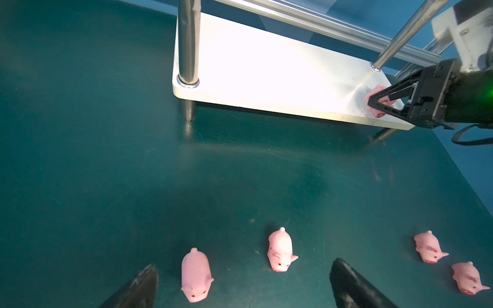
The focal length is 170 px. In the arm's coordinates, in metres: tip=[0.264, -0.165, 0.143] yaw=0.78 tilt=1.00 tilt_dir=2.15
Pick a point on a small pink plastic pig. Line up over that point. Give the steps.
Small pink plastic pig: pixel (197, 279)
Where the gripper would land: (211, 271)
Offset right in the image: about -0.013 m
Offset up in the image: about -0.006 m
Image right, in the arm's axes = (cos(yaw), sin(yaw)) = (cos(0.78), sin(0.78)) = (0.711, 0.703)
Image up, in the arm's axes = (-sin(yaw), cos(yaw)) = (-0.703, 0.711)
Move = offset right * image right + offset up * image up = -0.013 * (0.711, 0.703) + (-0.006) * (-0.703, 0.711) = (-0.005, -0.013) m
Target = tip + move = (0.264, -0.165) + (-0.005, -0.013) = (0.259, -0.178) m
Distance to move = sqrt((-0.005)^2 + (-0.013)^2) = 0.014 m
Lined up already (within 0.02 m)? 0.014 < 0.02, so yes
